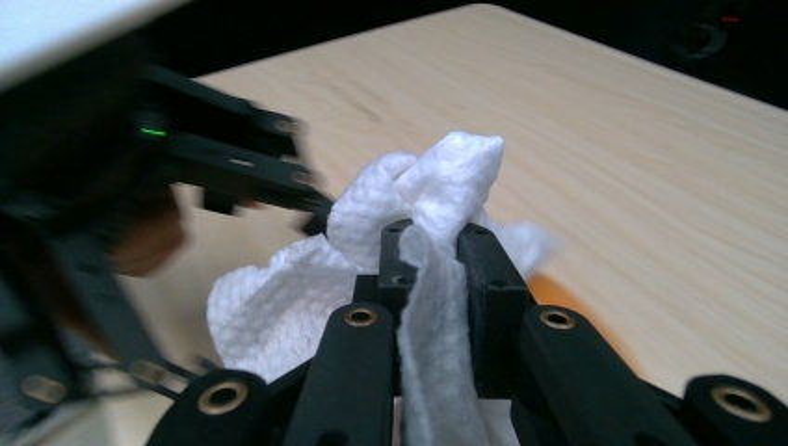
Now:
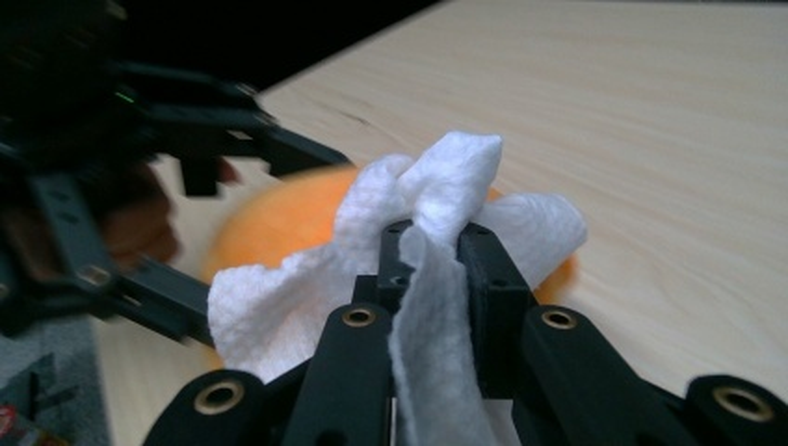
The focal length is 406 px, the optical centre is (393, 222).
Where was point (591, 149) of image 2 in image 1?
[584, 198]
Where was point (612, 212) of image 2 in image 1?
[594, 263]
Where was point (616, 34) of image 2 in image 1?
[617, 86]
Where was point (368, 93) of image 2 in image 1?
[380, 86]
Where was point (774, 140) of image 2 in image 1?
[730, 225]
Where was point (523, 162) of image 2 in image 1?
[522, 196]
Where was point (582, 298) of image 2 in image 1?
hidden
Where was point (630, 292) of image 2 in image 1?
hidden
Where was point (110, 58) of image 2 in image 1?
moved
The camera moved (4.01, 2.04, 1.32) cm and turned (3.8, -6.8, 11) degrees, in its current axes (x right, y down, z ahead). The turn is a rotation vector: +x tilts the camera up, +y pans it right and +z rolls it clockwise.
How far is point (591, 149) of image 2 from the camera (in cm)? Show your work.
Match in image 1: (584, 198)
Lens distortion: small
Without the rotation = (584, 198) rotated by (-3.8, 6.8, -11) degrees = (639, 181)
Shift in x = 639 - 591 = 48 px
Pixels from centre = 639 - 393 = 246 px
Depth = (focal length · move right - pixels from centre · move ahead) / shift = (406 · 4.01 - 246 · 1.32) / 48 = (1628.06 - 324.72) / 48 = 1303.34 / 48 = 27.2 cm
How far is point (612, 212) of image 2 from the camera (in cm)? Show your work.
Match in image 1: (594, 263)
Lens distortion: small
Without the rotation = (594, 263) rotated by (-3.8, 6.8, -11) degrees = (667, 247)
Shift in x = 667 - 612 = 55 px
Pixels from centre = 667 - 393 = 274 px
Depth = (focal length · move right - pixels from centre · move ahead) / shift = (406 · 4.01 - 274 · 1.32) / 55 = (1628.06 - 361.68) / 55 = 1266.38 / 55 = 23.0 cm
